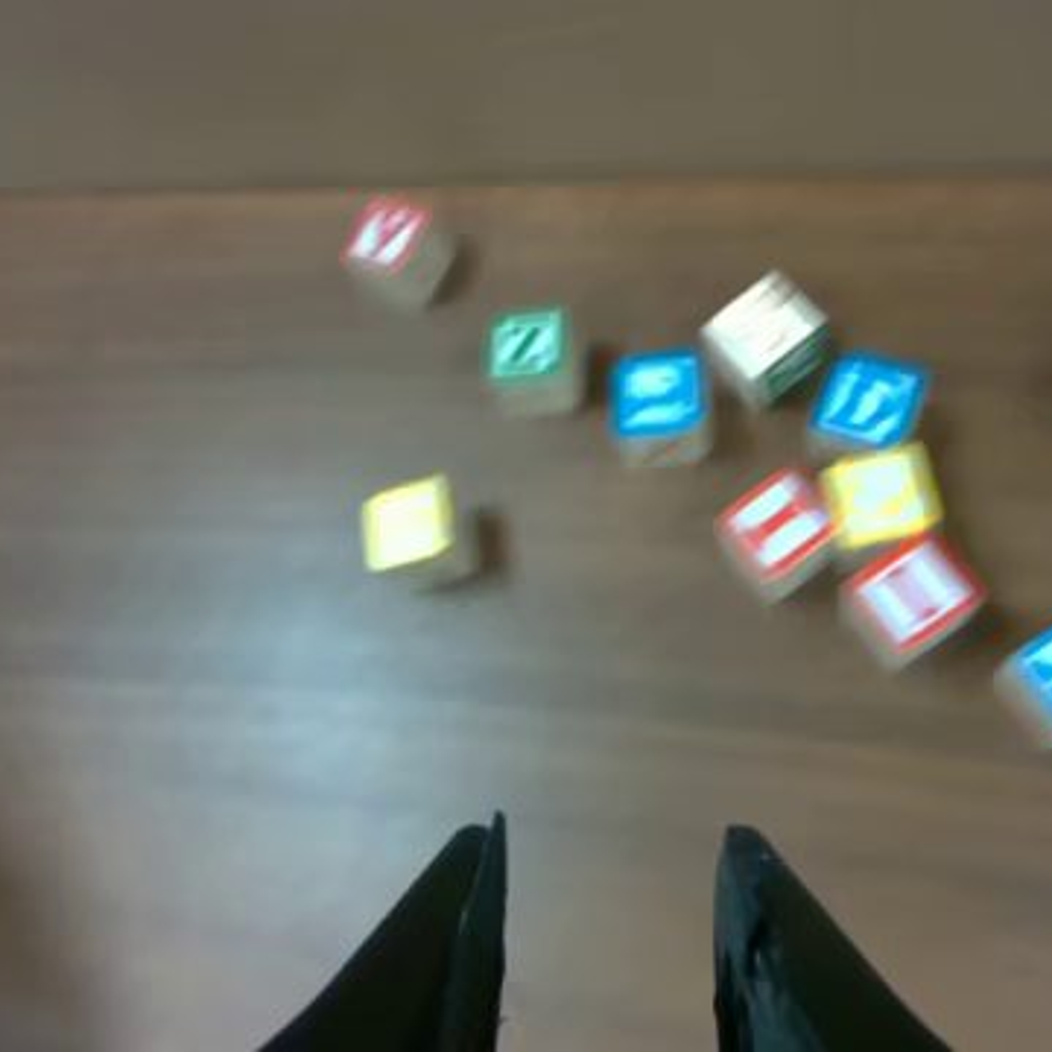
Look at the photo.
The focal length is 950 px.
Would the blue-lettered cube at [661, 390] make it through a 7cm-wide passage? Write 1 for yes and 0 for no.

1

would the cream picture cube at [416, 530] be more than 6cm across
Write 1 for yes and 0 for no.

0

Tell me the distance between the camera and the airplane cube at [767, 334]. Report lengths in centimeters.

Approx. 34.5cm.

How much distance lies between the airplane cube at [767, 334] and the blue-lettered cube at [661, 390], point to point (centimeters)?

Approx. 4.3cm.

